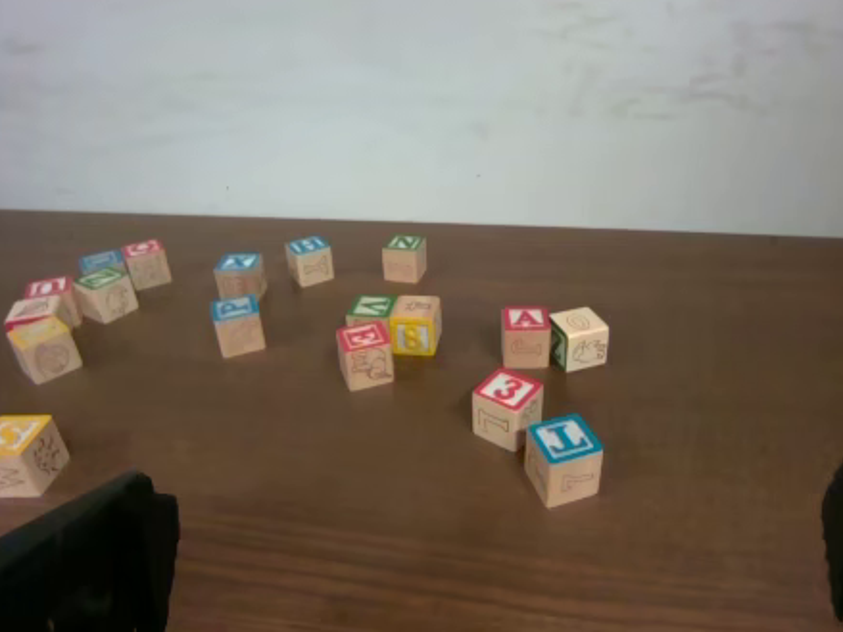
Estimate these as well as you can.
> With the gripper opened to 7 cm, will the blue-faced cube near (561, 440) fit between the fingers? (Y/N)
Y
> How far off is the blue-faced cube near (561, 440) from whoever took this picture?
12.4 in
